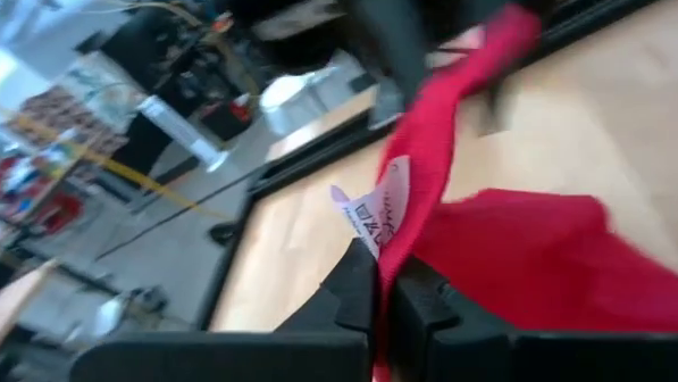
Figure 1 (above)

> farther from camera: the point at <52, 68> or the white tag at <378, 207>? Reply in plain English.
The point at <52, 68> is farther.
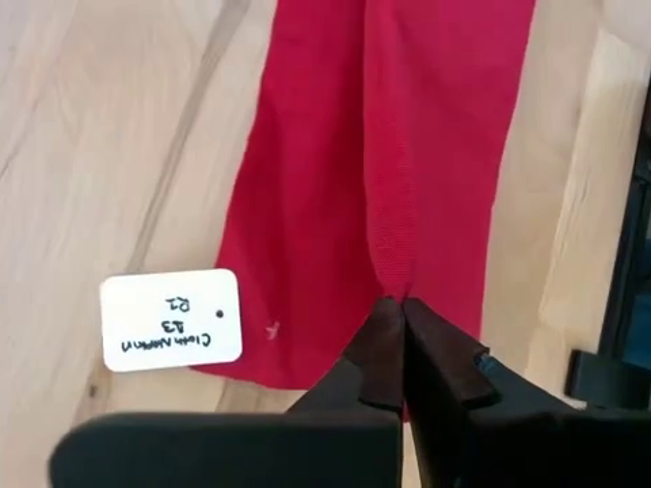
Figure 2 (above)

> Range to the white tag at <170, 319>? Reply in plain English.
It's about 0.6 feet away.
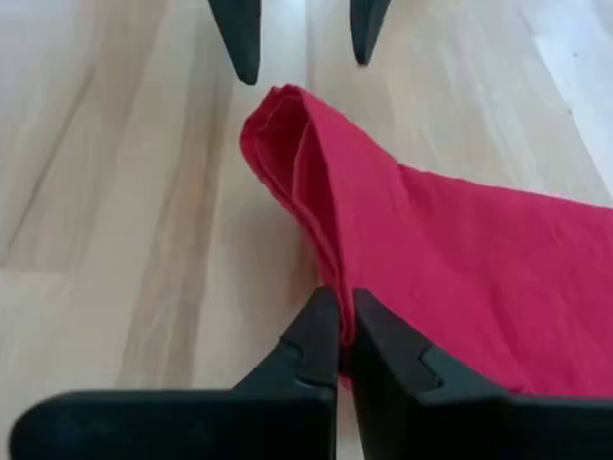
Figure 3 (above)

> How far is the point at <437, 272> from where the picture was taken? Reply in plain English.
Roughly 0.6 feet from the viewpoint.
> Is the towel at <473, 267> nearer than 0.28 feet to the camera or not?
no
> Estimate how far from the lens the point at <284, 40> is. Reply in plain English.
I'd say 0.8 feet.
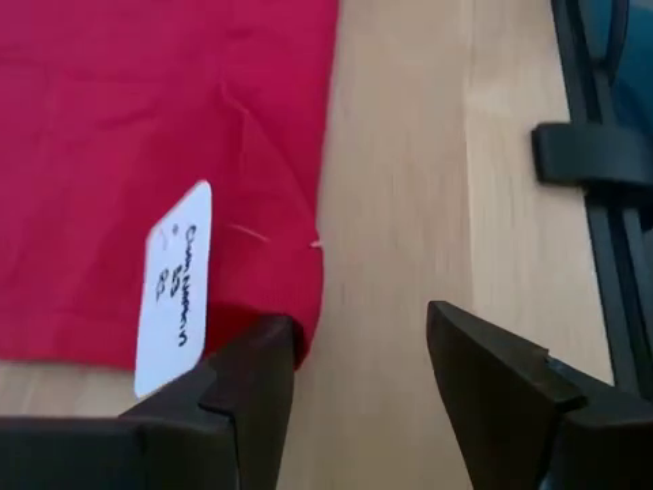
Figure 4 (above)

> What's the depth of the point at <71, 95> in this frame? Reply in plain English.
I'd estimate 0.6 feet.
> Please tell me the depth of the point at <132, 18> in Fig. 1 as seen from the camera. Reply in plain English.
The camera is 13.3 feet from the point at <132, 18> in Fig. 1.
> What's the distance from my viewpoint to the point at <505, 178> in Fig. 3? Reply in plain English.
Estimated at 0.8 feet.
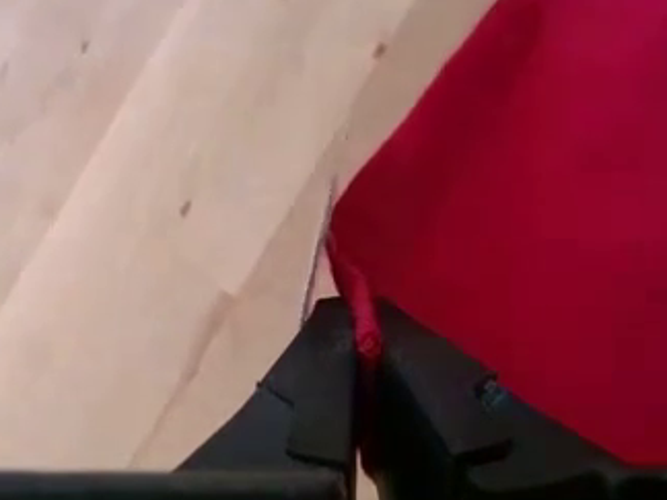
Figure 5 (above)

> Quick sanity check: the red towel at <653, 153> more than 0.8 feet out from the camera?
no
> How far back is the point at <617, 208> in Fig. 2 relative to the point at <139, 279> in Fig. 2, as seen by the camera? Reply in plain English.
Close to 0.3 feet.
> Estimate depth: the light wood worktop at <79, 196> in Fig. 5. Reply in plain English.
Maybe 0.9 feet.
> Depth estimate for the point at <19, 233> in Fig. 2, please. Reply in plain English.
About 0.6 feet.
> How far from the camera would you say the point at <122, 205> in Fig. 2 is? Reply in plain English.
Maybe 0.6 feet.
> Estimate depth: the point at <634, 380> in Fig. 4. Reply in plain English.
That's 0.5 feet.
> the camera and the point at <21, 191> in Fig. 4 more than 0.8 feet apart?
no
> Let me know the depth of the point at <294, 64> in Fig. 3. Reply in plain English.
The point at <294, 64> in Fig. 3 sits about 0.8 feet away.
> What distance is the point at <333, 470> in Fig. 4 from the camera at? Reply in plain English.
0.4 feet from the camera.
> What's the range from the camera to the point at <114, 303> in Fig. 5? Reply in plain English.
0.8 feet, roughly.
